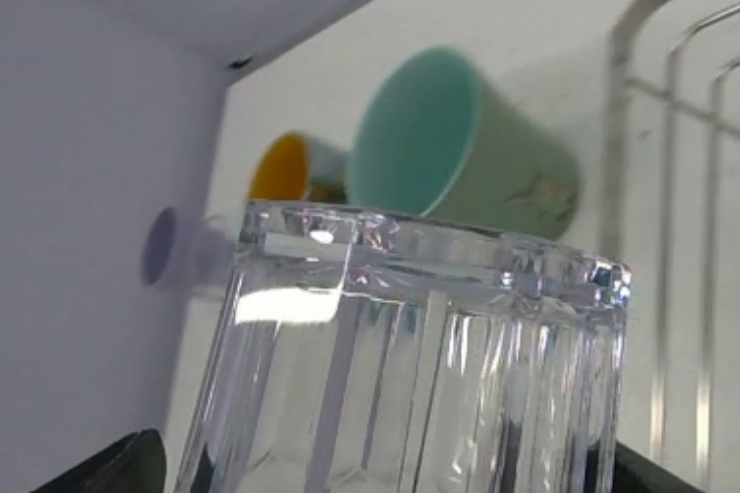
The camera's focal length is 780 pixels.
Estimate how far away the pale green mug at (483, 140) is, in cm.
45.8
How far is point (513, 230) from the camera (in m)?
0.43
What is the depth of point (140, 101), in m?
0.87
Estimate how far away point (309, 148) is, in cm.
48.8
